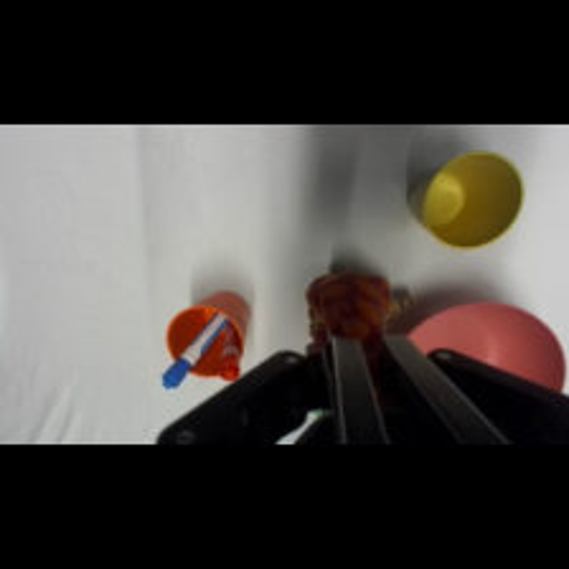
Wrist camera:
The real width of the cup at (x=473, y=199) is roughly 9.7 centimetres.
